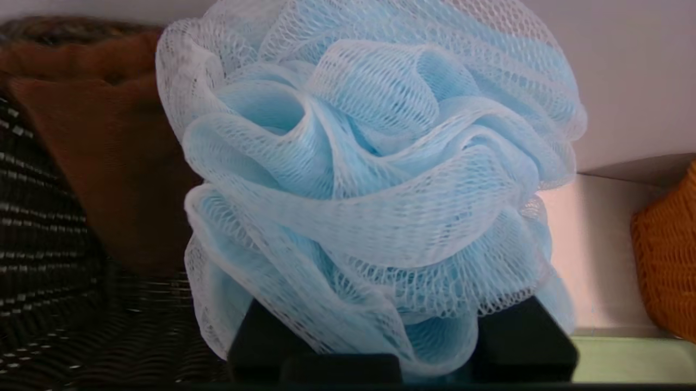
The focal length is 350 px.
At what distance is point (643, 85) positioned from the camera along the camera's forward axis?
0.251 meters

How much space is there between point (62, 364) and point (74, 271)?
6.0 centimetres

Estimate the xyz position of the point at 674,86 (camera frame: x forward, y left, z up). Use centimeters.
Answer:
(25.2, -23.7, 8.1)

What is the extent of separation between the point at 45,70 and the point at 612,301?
490 mm

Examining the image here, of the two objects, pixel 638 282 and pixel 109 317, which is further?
pixel 638 282

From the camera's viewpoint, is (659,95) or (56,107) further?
(659,95)

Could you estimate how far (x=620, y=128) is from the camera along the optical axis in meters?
0.307

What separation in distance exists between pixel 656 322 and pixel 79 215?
0.520 meters

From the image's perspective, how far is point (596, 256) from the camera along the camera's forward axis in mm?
371

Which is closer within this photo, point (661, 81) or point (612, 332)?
point (661, 81)

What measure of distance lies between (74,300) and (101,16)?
0.557 feet

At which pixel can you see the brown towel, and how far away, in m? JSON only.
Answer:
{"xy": [109, 146], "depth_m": 0.161}

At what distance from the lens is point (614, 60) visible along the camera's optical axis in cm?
22.7

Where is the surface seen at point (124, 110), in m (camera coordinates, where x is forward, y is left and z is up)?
(0.157, 0.101, 0.039)

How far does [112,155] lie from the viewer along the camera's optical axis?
0.163 m

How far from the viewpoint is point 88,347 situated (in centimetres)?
19.3

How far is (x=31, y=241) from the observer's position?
0.616ft

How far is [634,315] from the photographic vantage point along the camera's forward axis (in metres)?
0.360
